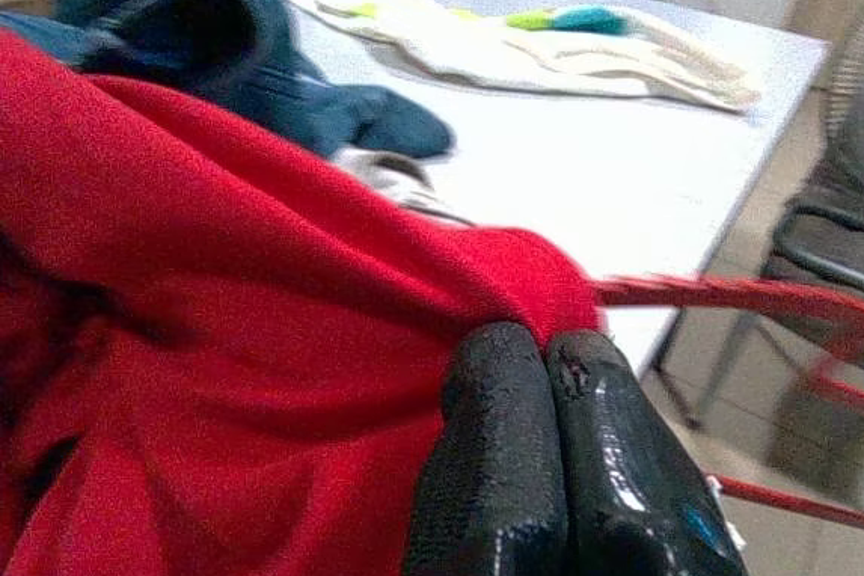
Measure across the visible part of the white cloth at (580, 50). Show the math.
Actual span ≈ 47.1 cm
Edges: (320, 19), (745, 70)
Apparent span = √((745 - 320)² + (70 - 19)²) = 428 px
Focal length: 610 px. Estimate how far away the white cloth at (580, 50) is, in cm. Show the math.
Depth = focal length × actual span / apparent span = 610 × 47.1 / 428 = 67.1 cm
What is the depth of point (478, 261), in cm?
10.3
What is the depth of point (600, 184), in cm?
46.4
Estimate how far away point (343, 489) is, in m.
0.104
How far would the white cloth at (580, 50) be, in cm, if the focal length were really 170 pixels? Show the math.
Depth = focal length × actual span / apparent span = 170 × 47.1 / 428 = 18.7 cm
